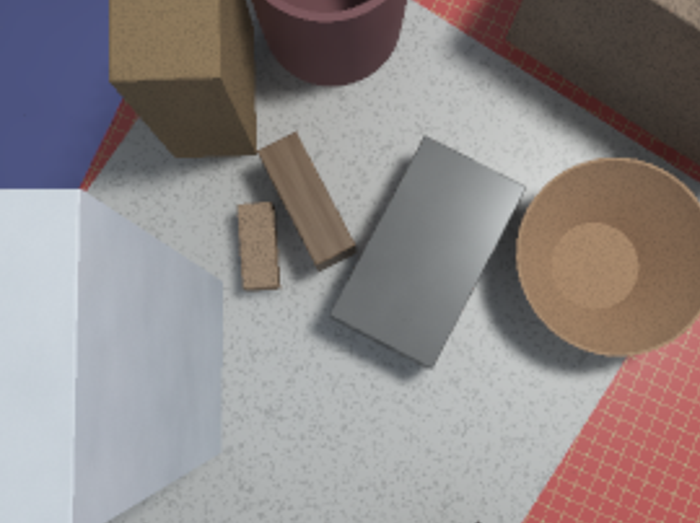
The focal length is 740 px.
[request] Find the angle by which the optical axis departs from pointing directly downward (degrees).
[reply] 8°.
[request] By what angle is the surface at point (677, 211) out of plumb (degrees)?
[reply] 34°.
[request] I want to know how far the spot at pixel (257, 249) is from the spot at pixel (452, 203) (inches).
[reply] 4.8 inches.
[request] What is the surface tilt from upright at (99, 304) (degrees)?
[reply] 0°.
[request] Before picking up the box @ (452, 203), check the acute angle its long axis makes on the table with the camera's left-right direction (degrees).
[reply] 62°.
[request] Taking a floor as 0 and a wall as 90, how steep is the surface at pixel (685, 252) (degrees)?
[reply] 55°.
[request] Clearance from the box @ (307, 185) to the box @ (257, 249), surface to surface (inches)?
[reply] 0.2 inches.
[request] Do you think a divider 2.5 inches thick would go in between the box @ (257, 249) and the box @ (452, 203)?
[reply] No.
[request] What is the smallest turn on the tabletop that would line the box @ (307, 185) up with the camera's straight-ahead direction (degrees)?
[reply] 23°.
